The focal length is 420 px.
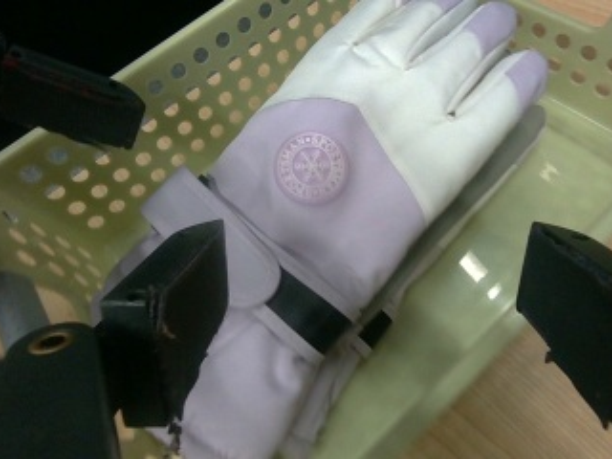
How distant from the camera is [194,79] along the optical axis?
0.765 feet

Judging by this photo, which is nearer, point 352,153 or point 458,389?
point 458,389

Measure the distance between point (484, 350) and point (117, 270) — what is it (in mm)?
154

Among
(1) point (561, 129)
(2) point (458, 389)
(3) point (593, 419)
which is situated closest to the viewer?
(2) point (458, 389)

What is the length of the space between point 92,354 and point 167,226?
0.363ft

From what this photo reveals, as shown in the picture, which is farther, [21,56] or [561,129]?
[561,129]

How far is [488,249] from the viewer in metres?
0.21

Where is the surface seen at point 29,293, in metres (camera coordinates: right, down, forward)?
(-0.112, 0.026, 0.175)

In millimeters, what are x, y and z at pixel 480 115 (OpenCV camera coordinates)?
(73, -47, 168)

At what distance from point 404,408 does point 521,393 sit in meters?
0.05

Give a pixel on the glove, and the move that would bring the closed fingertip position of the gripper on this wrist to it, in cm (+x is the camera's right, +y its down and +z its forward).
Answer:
[349,180], offset (0.2, -2.6, 5.5)

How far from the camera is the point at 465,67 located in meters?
0.18

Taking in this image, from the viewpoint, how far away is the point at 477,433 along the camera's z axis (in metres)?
0.17

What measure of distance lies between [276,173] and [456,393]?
105 millimetres

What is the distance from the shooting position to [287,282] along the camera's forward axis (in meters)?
0.15

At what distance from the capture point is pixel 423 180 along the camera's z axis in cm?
16.2

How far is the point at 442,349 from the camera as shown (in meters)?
0.19

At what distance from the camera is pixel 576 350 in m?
0.08
